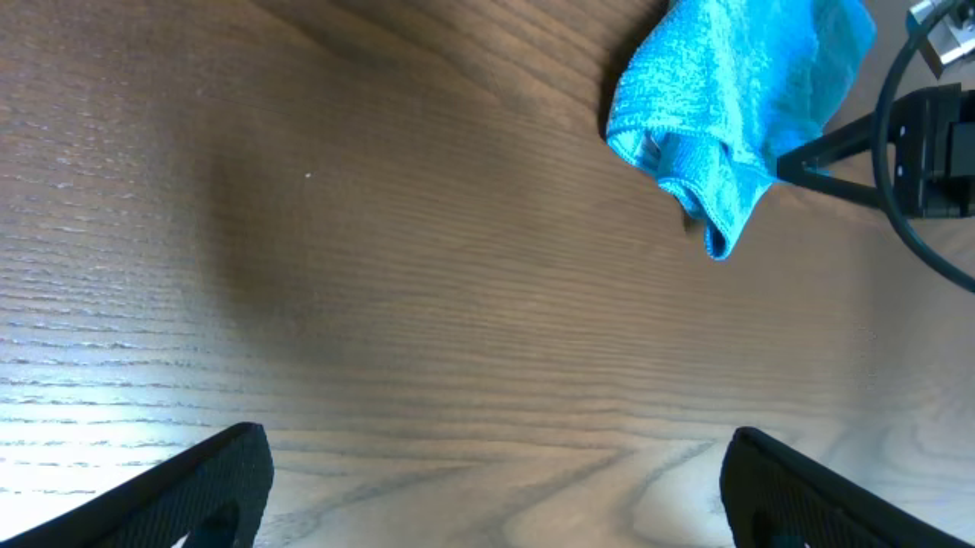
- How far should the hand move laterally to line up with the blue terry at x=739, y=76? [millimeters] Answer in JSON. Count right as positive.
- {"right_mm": 153}
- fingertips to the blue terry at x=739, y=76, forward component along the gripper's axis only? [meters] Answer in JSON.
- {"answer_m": 0.255}
